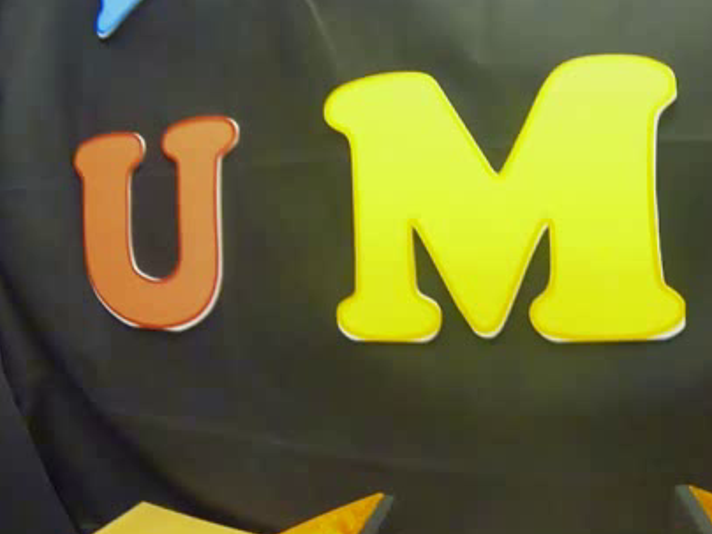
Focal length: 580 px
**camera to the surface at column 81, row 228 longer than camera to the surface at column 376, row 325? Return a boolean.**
true

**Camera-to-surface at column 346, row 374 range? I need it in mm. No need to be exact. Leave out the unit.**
613

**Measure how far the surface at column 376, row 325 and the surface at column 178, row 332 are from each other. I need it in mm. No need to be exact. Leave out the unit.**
277

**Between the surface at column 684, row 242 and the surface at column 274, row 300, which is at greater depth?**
surface at column 274, row 300

